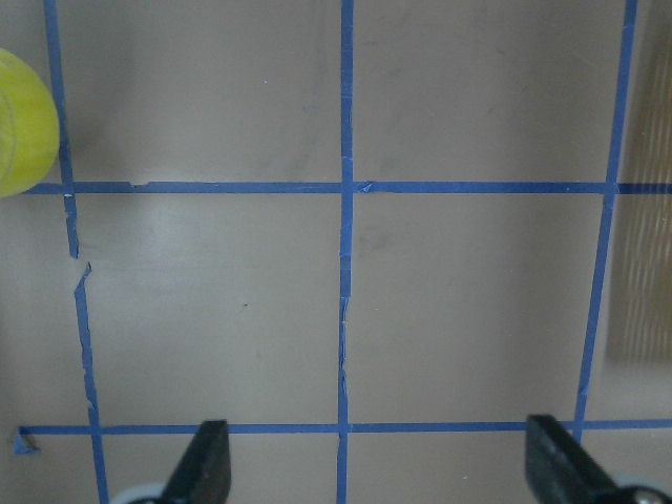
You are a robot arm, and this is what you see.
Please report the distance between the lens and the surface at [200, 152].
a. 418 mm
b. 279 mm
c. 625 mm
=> a
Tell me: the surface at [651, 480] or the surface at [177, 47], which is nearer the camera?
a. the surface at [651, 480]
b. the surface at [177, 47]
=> b
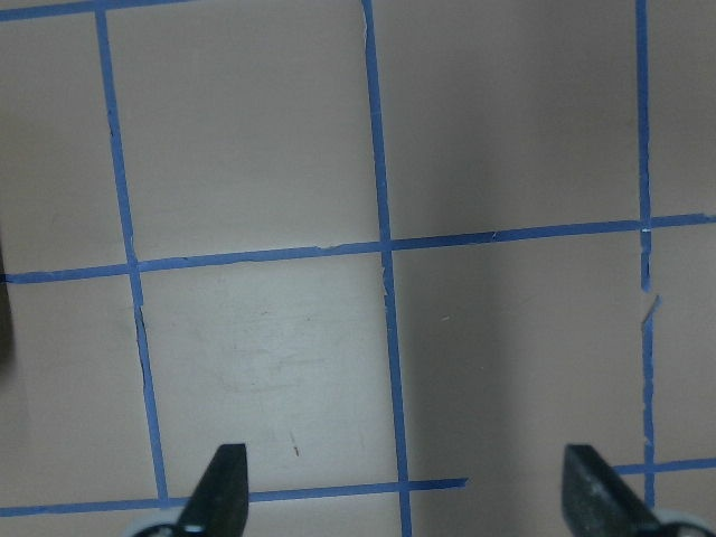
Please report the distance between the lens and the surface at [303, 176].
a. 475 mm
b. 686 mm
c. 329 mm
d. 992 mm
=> a
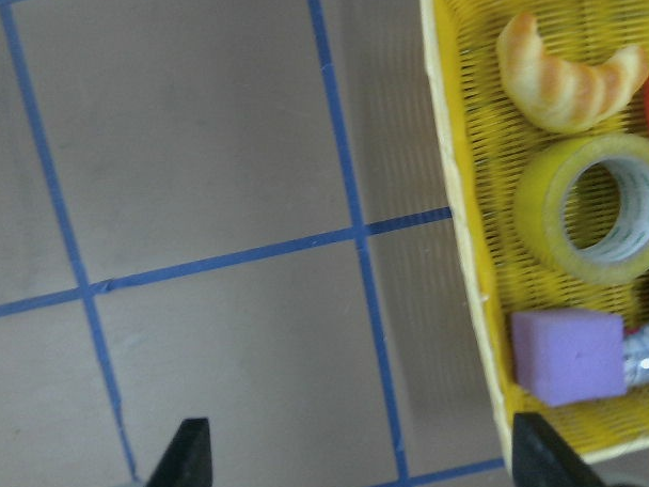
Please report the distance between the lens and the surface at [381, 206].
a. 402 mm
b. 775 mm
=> a
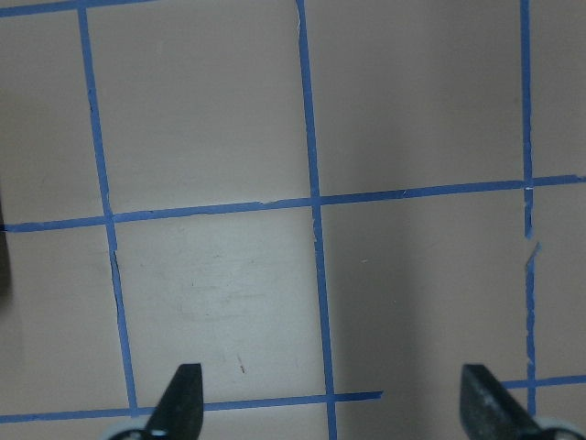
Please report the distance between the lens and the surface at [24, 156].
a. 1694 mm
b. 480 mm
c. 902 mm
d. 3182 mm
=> b
